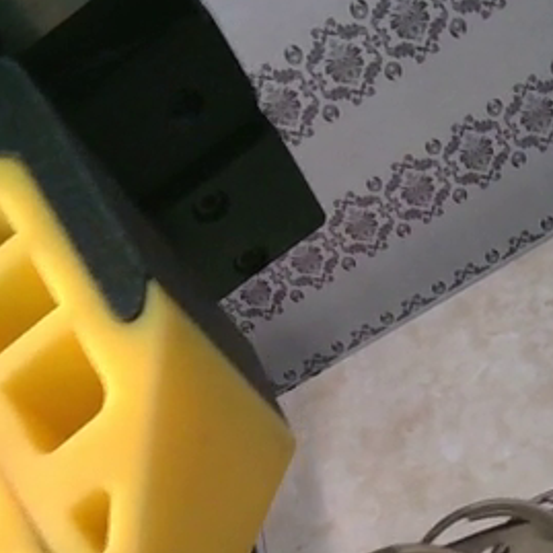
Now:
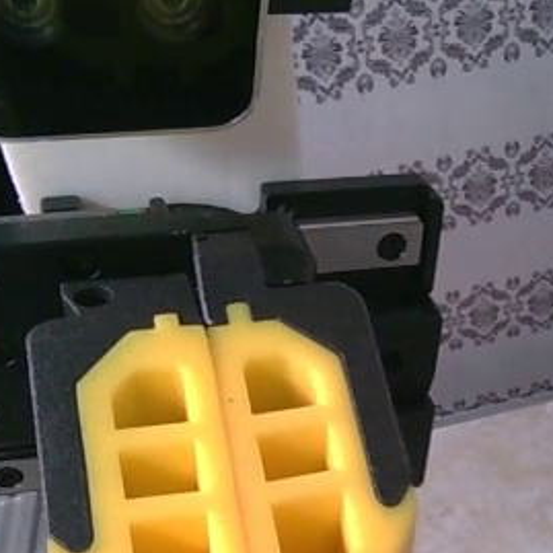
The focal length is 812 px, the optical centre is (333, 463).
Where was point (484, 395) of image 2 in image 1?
out of view
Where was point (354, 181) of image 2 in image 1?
moved
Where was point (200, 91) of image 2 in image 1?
moved
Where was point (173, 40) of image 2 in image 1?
moved
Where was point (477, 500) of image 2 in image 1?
out of view
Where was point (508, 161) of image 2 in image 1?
out of view
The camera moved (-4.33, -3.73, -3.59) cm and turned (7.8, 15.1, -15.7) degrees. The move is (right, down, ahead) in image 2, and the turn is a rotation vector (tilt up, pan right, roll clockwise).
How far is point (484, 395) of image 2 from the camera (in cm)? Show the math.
Match in image 1: out of view, so can't triangulate
Depth ≈ 87.2 cm
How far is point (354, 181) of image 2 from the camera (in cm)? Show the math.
Match in image 1: it moved, so can't triangulate
Depth ≈ 15.7 cm
